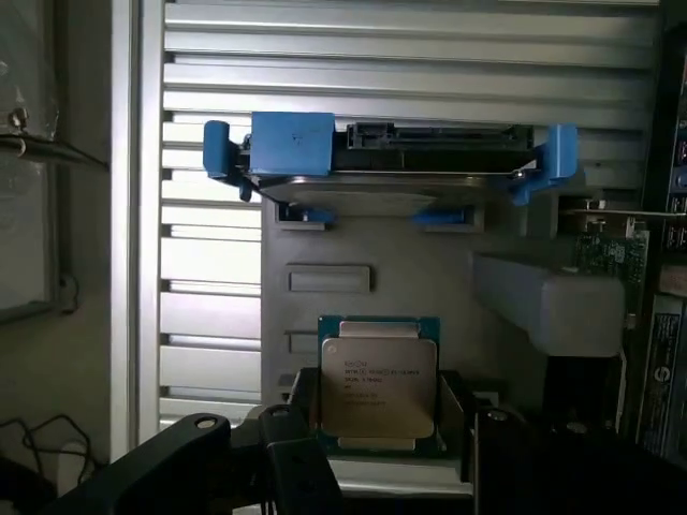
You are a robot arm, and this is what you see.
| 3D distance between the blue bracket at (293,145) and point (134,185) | 0.213 metres. |
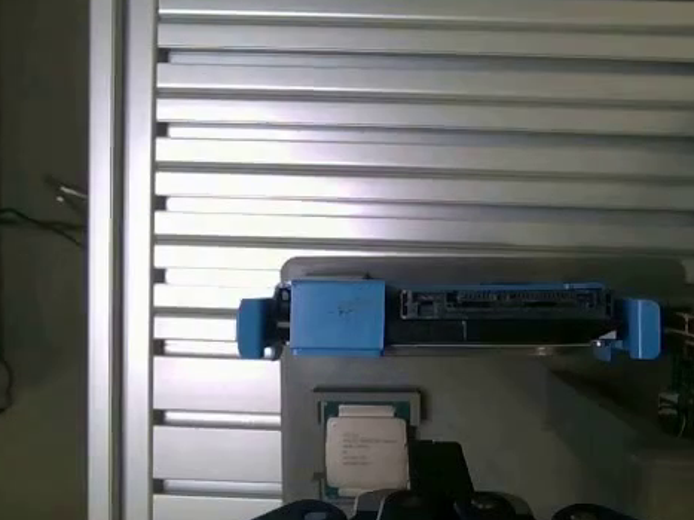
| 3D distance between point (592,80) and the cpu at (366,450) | 0.230 metres. |
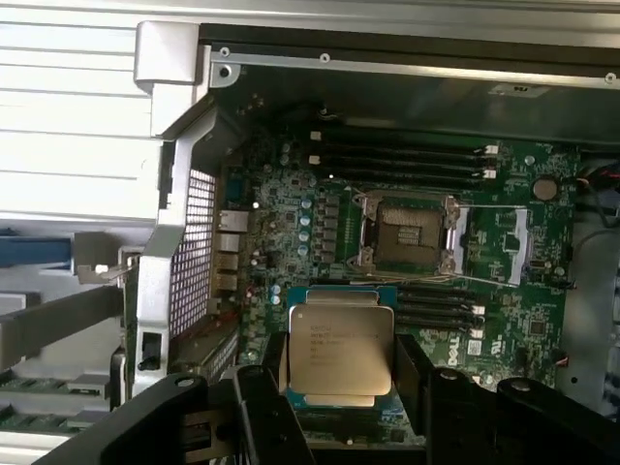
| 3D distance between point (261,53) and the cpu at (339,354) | 0.149 metres. |
